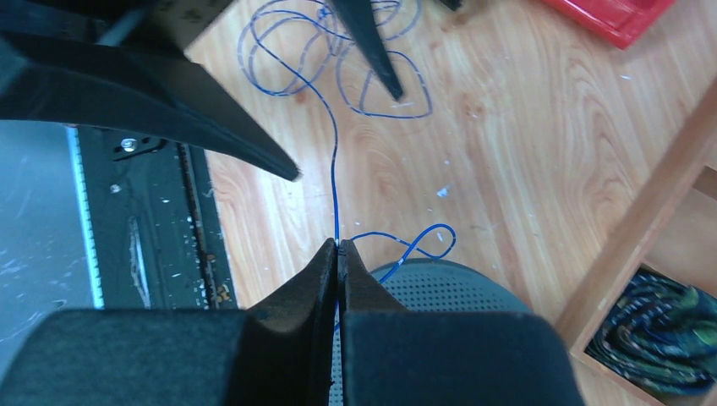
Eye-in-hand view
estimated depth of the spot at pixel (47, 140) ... 41.8 centimetres
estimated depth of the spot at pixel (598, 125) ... 32.6 centimetres
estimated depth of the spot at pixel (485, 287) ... 26.7 centimetres
